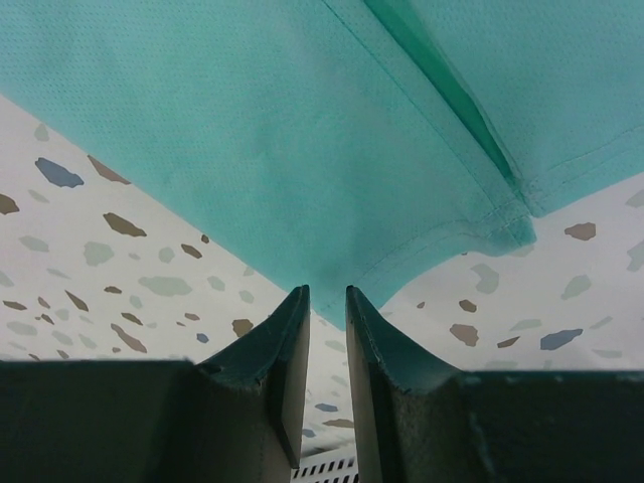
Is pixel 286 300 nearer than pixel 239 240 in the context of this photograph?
Yes

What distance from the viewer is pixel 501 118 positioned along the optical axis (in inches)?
4.20

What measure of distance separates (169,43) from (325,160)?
60 mm

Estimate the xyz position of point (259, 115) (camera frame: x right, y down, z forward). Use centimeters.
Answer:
(-2.3, -4.4, 13.1)

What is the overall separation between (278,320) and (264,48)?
0.259ft

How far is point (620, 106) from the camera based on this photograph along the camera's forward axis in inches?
4.05

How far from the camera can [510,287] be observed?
0.172m

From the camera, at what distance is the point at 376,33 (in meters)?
0.107

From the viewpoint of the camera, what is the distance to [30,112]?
0.132 metres

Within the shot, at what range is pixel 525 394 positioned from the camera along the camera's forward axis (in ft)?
0.106

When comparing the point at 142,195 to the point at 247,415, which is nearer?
the point at 247,415

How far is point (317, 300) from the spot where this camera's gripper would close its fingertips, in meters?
0.035

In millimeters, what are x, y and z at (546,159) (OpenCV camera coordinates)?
(62, -25, 112)

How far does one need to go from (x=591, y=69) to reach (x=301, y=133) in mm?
83

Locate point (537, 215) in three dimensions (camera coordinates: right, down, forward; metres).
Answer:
(0.067, -0.010, 0.127)

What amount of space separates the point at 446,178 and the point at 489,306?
0.259ft

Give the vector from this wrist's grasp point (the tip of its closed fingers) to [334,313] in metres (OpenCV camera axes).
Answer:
(0.004, 0.013, 0.039)

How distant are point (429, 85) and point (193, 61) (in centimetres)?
7.2

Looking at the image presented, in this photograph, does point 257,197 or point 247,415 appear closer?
point 247,415

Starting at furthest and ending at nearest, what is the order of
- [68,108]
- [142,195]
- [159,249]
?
1. [159,249]
2. [142,195]
3. [68,108]

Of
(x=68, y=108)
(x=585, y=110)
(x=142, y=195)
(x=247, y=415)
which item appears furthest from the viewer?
(x=142, y=195)

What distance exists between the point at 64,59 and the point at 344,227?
10.8 cm

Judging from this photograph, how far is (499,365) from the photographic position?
0.213m

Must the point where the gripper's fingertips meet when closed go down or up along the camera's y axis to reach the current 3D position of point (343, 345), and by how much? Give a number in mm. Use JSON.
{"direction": "down", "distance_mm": 37}

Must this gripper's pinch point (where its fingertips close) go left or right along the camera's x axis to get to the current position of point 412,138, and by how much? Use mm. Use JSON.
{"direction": "right", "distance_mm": 27}

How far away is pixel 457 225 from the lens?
0.469ft

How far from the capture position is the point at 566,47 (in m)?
0.095
